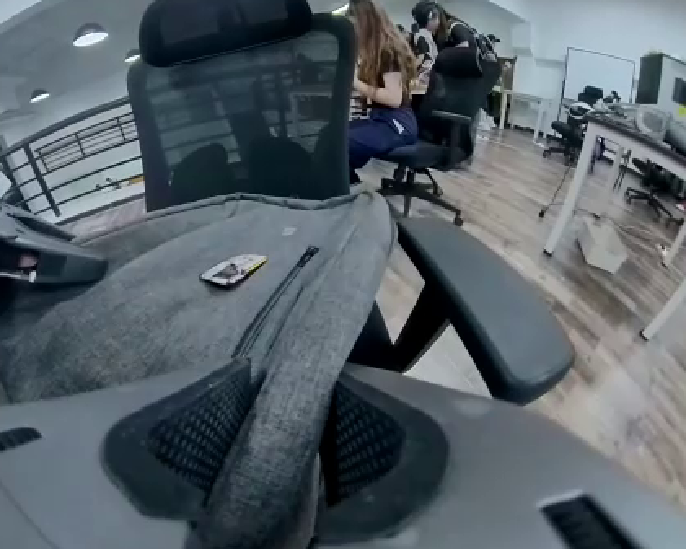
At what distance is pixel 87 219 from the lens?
1.505m

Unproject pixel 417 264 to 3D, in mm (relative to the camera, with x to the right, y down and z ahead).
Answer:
(78, -9, 260)

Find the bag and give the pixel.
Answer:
(162, 290)

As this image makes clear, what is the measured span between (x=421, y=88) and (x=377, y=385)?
219.0cm

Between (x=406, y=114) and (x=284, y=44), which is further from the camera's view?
(x=406, y=114)

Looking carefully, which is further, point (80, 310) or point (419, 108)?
point (419, 108)

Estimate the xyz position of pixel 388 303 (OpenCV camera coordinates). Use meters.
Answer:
(0.194, 0.124, 1.071)

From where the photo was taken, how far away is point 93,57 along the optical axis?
1806mm

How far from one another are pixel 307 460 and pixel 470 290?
0.172 m

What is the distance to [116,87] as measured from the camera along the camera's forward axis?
248.2cm

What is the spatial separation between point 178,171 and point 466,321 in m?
0.530

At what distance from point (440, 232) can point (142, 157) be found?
1.846 feet

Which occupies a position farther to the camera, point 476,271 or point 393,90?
point 393,90

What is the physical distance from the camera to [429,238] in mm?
273

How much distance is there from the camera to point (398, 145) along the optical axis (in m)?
1.145

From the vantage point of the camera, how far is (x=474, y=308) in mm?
185

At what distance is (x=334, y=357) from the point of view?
112mm

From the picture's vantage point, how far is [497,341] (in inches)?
6.32

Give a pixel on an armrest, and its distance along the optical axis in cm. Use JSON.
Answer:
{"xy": [489, 308], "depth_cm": 18.5}
